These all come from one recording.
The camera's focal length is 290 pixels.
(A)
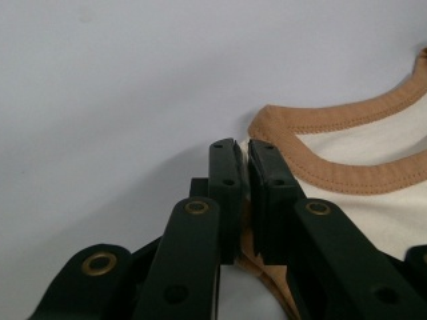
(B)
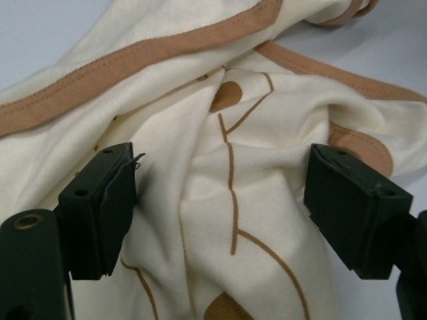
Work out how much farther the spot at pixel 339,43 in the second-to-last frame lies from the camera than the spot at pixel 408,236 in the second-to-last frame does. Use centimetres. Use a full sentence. The distance from the camera to the spot at pixel 339,43 in the second-to-last frame exceeds that to the spot at pixel 408,236 in the second-to-last frame by 4.6 centimeters.
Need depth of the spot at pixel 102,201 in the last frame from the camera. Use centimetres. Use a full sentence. The spot at pixel 102,201 in the last frame appears at a camera distance of 7.0 centimeters.
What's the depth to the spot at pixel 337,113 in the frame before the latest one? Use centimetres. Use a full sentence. The distance from the camera to the spot at pixel 337,113 in the frame before the latest one is 12.1 centimeters.
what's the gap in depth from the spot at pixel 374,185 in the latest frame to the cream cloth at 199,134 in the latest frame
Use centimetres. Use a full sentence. The range offset of the cream cloth at 199,134 in the latest frame beyond the spot at pixel 374,185 in the latest frame is 2.8 centimeters.
